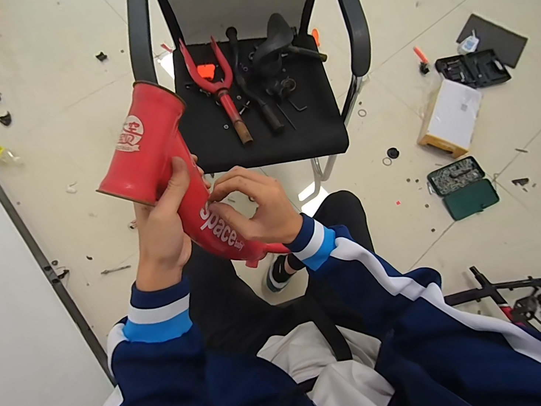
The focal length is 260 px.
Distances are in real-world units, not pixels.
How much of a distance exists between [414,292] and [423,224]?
91.3 centimetres

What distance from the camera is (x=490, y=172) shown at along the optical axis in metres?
1.277

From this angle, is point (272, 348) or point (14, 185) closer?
point (272, 348)

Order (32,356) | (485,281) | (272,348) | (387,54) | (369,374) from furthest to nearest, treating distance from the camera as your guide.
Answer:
(387,54)
(485,281)
(32,356)
(272,348)
(369,374)

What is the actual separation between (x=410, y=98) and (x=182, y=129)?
1.158 meters

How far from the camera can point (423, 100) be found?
1.288 meters

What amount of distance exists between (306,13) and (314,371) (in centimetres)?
94.7

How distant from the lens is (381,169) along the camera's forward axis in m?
1.203

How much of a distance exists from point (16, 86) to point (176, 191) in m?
1.705

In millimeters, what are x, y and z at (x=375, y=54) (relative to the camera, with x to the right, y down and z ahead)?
(554, -784, 1364)

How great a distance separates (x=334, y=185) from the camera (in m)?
1.206

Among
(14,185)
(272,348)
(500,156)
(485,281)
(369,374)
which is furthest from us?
(500,156)

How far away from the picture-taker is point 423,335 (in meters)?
0.326

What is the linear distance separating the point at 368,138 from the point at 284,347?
107.1 centimetres

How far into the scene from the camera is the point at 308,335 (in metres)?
0.494

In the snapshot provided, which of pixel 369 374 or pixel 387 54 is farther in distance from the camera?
pixel 387 54

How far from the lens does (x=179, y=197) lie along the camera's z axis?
0.252 metres

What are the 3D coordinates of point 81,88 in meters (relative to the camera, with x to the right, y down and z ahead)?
(-0.943, -0.573, 1.285)

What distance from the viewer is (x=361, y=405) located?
0.868 feet

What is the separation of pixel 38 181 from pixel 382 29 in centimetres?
180.2

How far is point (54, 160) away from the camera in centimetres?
112.4

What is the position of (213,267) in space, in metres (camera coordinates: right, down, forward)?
(-0.126, 0.141, 0.565)

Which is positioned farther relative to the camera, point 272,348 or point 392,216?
point 392,216
